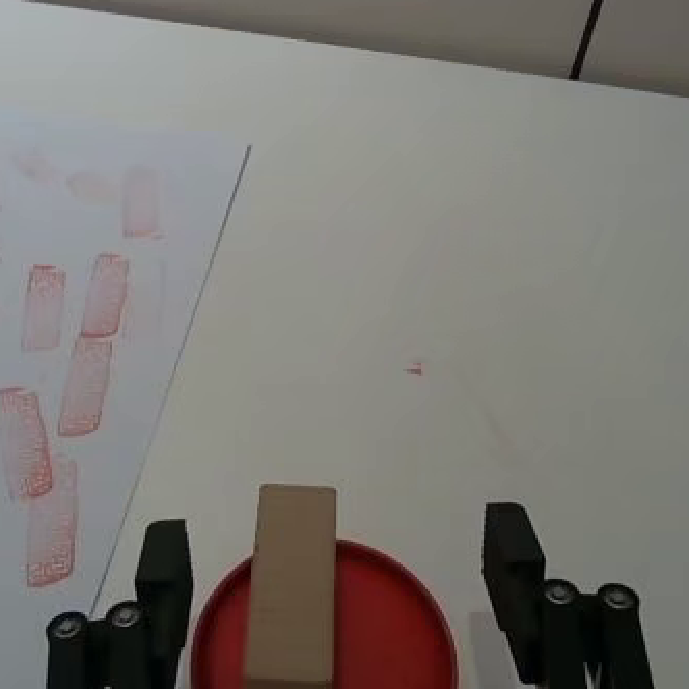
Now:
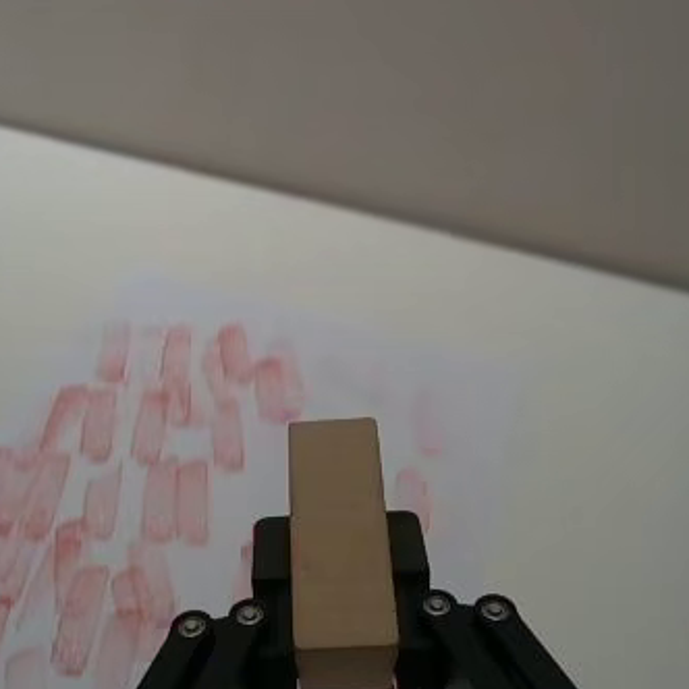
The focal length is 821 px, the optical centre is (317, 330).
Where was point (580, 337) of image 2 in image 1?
[310, 110]
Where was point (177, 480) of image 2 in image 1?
out of view
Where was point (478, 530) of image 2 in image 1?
[183, 304]
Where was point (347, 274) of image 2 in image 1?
[52, 70]
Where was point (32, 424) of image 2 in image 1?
out of view
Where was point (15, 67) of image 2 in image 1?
out of view
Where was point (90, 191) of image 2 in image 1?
out of view
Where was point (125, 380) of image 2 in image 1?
out of view
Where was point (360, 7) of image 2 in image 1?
out of view
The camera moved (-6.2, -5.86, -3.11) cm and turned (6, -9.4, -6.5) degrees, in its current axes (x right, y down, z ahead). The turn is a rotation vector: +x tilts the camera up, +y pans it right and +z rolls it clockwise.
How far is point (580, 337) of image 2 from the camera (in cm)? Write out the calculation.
In image 1: (310, 110)
Lens distortion: small
With the camera's turn undone = (310, 110) rotated by (-6, 9.4, 6.5) degrees = (464, 206)
Shift in y = 206 - 337 = -131 px
Pixels from centre = 206 - 330 = -124 px
Depth = (focal length × move down - pixels from centre × move ahead) / shift = (821 × (-5.86) - (-124) × (-3.11)) / (-131) = (-4811.06 - 385.64) / (-131) = -5196.7 / (-131) = 39.7 cm
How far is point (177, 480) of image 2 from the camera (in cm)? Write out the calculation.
In image 1: out of view, so can't triangulate
Estimated depth ≈ 32.6 cm
